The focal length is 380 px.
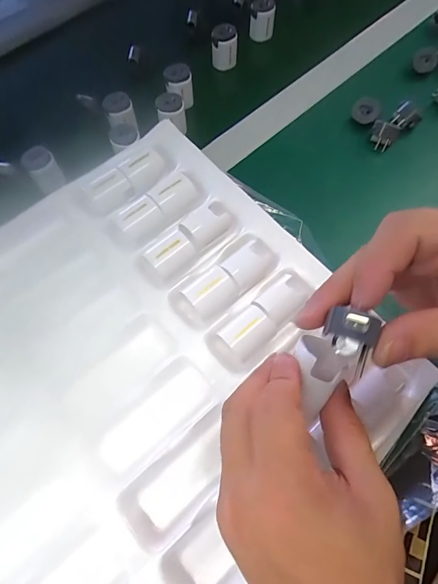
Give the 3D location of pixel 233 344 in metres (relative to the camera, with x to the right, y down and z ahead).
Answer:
(0.011, 0.039, 0.279)

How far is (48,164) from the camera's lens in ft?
1.266

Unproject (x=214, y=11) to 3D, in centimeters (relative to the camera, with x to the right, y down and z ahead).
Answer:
(-1.0, -65.1, 87.7)

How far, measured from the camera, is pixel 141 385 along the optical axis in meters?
0.274

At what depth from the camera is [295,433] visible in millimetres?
158

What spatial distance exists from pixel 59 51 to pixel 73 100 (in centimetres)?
12.6

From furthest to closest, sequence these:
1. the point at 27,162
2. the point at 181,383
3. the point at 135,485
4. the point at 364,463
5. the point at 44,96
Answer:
1. the point at 44,96
2. the point at 27,162
3. the point at 181,383
4. the point at 135,485
5. the point at 364,463

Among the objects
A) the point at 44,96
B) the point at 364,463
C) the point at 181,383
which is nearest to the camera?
the point at 364,463

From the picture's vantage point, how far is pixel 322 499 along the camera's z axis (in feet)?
0.482

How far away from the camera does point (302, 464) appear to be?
0.494 ft

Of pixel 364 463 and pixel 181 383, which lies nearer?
pixel 364 463

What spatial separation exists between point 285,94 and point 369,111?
103 mm

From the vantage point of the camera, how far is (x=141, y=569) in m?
0.222

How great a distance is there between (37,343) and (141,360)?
8.0cm

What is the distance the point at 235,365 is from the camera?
0.272m

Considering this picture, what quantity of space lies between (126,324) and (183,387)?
2.56 inches

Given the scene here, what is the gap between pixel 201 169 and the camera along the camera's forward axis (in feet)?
1.098

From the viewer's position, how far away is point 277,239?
12.36 inches

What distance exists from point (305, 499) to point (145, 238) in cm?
22.1

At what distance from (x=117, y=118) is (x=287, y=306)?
0.956 feet

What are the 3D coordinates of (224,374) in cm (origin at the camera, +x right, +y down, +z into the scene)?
(0.4, 5.9, 27.0)

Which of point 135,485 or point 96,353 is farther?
point 96,353

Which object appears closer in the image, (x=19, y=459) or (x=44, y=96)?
(x=19, y=459)
